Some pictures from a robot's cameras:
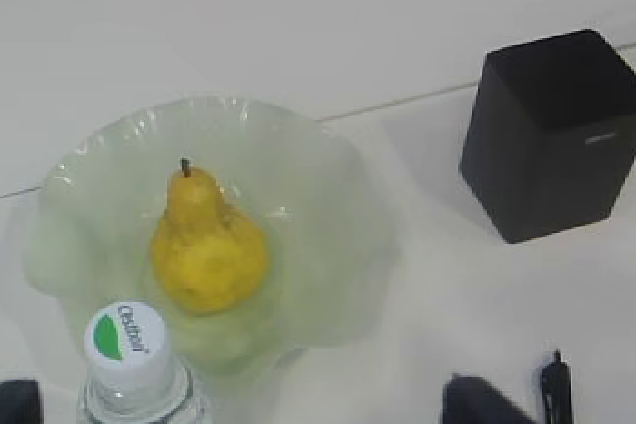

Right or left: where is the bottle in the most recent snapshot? Left
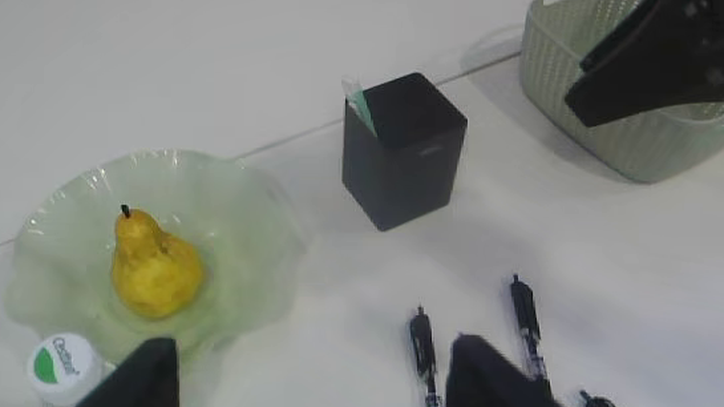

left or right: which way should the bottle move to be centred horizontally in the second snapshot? Right
